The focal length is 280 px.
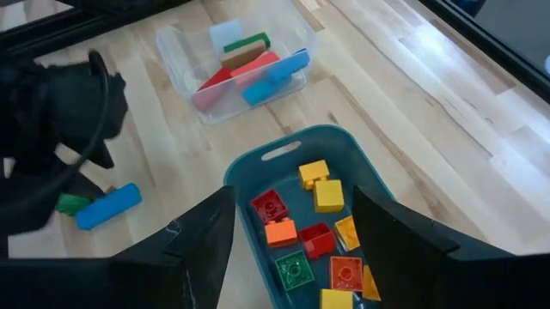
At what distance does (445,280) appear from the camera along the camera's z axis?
0.058 metres

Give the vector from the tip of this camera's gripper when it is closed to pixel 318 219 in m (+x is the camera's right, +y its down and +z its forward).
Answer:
(0.043, 0.060, 0.221)

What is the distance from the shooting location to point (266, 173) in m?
0.331

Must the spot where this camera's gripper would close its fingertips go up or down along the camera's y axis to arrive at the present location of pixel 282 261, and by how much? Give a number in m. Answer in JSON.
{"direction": "down", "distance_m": 0.098}

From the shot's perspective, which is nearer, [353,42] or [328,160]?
[328,160]

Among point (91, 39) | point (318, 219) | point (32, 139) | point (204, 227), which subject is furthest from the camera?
point (91, 39)

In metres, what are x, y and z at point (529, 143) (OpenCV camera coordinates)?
(0.340, -0.011, 0.366)

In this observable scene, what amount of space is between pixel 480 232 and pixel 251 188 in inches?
10.66

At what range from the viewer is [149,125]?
414mm

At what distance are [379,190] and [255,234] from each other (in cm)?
14.5

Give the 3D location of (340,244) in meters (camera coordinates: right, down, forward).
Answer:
(0.075, 0.103, 0.312)

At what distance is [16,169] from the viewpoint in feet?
0.727

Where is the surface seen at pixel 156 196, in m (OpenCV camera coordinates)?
(-0.151, 0.057, 0.363)

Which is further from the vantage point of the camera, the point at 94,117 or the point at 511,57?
the point at 511,57

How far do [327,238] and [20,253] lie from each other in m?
0.370

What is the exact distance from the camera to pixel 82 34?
1.648ft

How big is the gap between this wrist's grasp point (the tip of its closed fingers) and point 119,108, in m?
0.212

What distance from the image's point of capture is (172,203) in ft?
1.171

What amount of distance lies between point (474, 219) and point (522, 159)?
0.113m

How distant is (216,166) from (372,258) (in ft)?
1.012

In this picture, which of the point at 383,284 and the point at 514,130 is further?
the point at 514,130

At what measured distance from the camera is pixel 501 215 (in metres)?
0.327

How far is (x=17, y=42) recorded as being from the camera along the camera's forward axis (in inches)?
19.61

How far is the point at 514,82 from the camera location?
1.351 feet

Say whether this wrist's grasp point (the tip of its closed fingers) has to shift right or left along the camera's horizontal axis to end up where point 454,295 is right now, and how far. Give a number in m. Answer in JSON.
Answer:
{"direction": "right", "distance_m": 0.026}

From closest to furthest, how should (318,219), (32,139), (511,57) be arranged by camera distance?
(32,139) → (318,219) → (511,57)

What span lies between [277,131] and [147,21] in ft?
1.151
